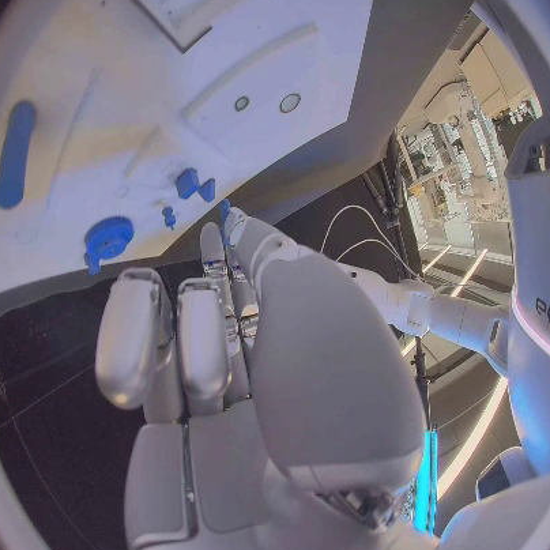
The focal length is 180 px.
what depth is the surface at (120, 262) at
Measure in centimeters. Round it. Estimated at 25 cm.
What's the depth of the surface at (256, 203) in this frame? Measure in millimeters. It's roughly 394 mm from the lens.
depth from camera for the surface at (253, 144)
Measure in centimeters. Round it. It's about 19 cm away.
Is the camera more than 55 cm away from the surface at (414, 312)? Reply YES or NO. NO.
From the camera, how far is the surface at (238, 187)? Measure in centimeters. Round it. The camera is 28 cm from the surface at (238, 187).
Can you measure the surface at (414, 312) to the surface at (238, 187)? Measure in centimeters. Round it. The distance is about 43 cm.
